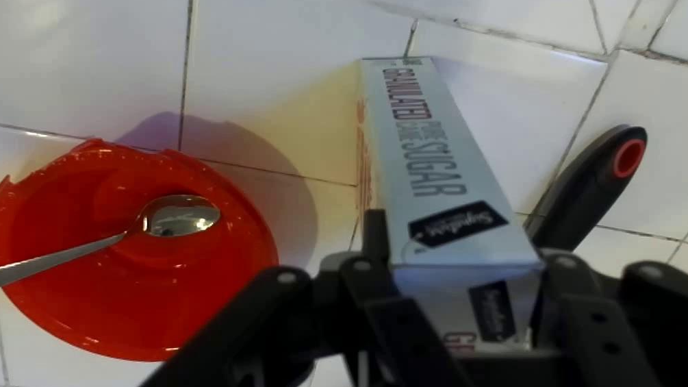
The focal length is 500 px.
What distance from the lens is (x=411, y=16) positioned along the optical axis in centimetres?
25.6

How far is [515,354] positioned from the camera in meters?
0.098

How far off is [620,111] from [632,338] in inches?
9.31

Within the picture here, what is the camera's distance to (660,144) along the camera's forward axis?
302mm

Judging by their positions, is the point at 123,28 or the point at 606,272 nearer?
the point at 123,28

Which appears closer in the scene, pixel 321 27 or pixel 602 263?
pixel 321 27

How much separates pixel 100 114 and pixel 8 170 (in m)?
0.070

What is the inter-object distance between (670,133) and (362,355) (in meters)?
0.280

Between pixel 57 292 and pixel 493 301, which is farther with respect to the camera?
pixel 57 292

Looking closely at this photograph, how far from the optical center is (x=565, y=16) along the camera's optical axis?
0.258 metres

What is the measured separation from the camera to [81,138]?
0.286 meters

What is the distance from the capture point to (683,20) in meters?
0.262

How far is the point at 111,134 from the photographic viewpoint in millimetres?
286

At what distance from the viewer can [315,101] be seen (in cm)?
28.0

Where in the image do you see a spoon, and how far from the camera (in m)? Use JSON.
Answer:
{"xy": [183, 220], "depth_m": 0.301}

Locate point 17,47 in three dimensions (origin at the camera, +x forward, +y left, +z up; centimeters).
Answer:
(25.7, 16.8, 7.5)

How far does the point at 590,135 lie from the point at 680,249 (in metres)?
0.124

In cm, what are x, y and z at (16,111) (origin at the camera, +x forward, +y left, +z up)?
(27.6, 18.0, 4.5)
